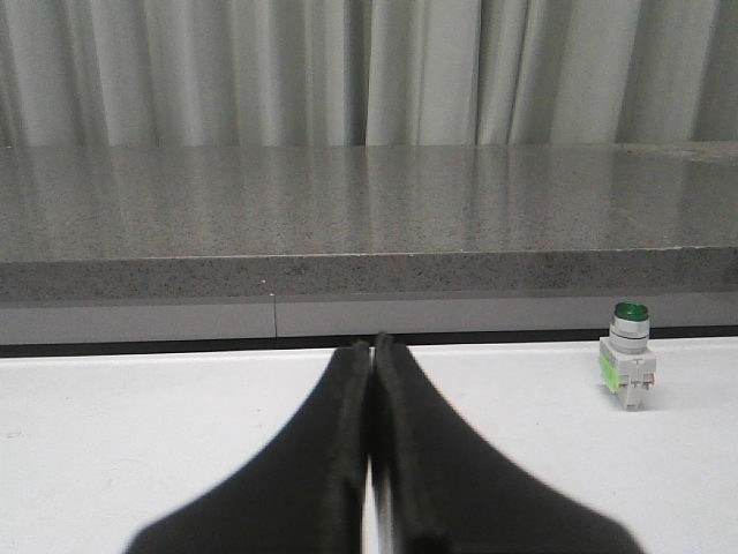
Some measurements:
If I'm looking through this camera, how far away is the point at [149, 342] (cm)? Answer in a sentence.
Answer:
The depth of the point at [149, 342] is 55.5cm.
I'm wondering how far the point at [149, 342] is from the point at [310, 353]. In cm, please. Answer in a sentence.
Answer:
The Euclidean distance from the point at [310, 353] to the point at [149, 342] measures 16.0cm.
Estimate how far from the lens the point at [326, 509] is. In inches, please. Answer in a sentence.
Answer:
The point at [326, 509] is at a depth of 2.5in.
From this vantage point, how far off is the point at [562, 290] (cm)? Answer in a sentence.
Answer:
The point at [562, 290] appears at a camera distance of 53.5cm.
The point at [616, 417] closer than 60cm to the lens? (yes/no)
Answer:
Yes.
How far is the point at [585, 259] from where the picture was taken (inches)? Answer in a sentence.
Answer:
The point at [585, 259] is at a depth of 20.4in.
